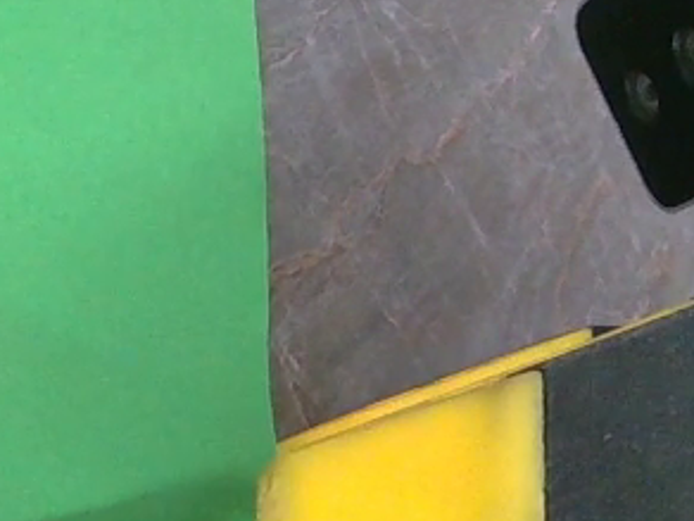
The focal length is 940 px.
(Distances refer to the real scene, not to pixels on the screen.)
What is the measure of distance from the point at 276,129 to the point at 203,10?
0.025 m

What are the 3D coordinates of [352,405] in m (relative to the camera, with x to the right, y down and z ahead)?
(0.001, 0.028, 0.177)

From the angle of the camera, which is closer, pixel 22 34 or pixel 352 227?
pixel 22 34

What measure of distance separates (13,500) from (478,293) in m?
0.132

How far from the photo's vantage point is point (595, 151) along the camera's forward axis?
29.0cm

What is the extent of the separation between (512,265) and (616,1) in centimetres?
8.4

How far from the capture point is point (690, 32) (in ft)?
0.494

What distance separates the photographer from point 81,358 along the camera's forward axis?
0.125 m

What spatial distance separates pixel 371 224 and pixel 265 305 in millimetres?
40

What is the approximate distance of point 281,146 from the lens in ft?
0.588

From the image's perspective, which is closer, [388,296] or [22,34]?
[22,34]

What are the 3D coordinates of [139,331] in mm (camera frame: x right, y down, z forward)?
(-31, 11, 136)

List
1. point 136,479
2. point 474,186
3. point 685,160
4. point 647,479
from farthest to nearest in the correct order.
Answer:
point 474,186, point 685,160, point 136,479, point 647,479

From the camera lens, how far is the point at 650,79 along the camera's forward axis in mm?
163

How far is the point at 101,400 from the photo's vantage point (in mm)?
126

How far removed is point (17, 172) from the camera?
4.99 inches

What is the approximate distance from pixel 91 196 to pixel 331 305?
0.057m

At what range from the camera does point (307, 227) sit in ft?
0.587

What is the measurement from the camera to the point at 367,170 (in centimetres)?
19.8

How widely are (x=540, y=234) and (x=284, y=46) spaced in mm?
96

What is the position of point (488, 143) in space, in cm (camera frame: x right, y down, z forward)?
(3.5, -2.9, 24.0)

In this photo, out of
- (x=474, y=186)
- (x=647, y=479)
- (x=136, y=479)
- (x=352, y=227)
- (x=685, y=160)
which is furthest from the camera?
(x=474, y=186)
